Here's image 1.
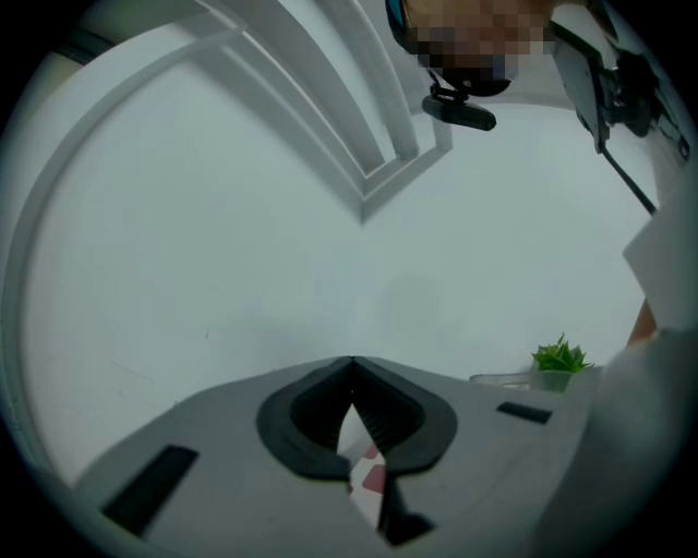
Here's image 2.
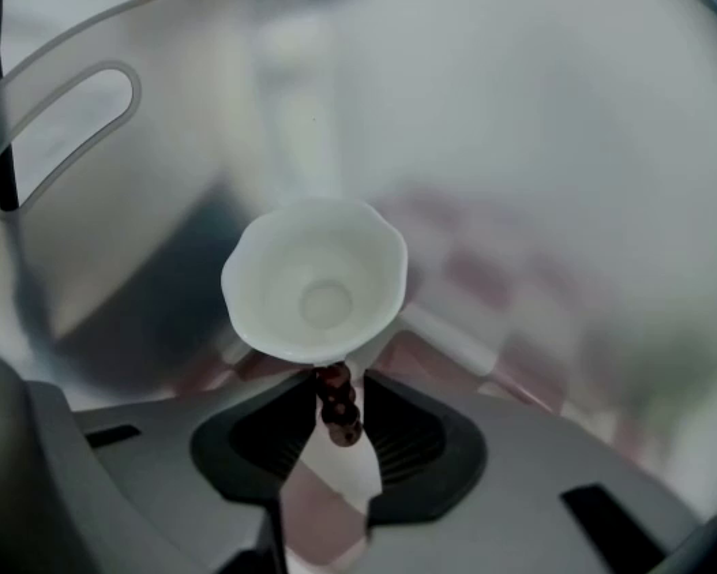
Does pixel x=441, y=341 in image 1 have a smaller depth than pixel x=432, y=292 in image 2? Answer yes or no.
No
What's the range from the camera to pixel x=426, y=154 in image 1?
28.7 inches
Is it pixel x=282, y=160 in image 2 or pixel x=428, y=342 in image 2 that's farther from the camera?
Pixel x=428, y=342 in image 2
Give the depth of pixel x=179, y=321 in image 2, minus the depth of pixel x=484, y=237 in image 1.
-15.4 inches
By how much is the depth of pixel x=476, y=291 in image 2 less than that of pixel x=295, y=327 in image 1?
11.6 inches
